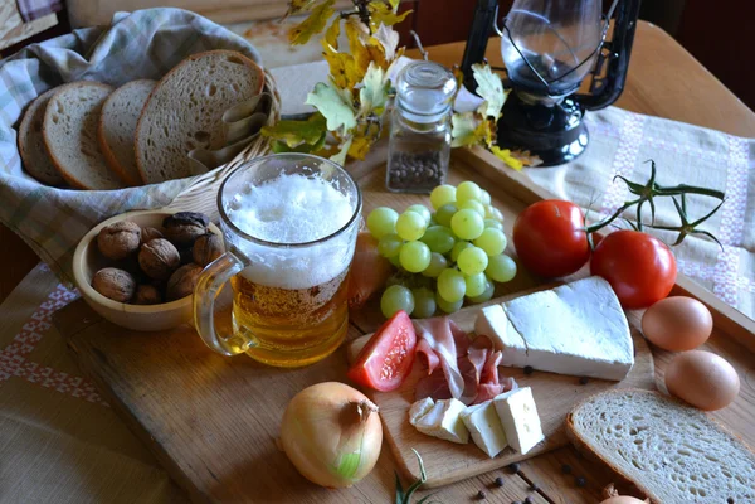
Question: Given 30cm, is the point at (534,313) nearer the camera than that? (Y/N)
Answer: N.

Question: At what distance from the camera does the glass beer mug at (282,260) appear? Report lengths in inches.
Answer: 26.9in.

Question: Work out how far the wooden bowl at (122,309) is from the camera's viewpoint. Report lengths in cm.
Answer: 73.7cm.

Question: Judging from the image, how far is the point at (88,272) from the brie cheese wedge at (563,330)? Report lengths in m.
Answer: 0.332m.

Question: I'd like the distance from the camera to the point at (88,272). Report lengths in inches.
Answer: 30.1in.

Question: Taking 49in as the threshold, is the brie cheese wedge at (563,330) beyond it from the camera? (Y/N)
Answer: N.

